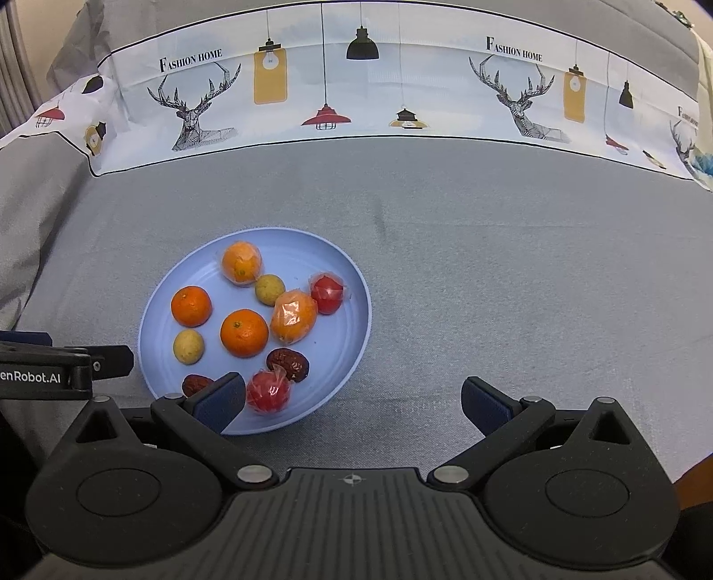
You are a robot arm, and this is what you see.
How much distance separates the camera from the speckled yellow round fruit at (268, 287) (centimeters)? 27.5
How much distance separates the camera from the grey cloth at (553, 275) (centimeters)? 30.0
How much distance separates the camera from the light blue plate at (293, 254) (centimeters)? 31.0
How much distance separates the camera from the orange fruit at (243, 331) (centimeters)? 23.7
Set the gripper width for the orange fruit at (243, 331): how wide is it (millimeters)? 37
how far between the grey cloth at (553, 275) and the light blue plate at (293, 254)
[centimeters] 26.3
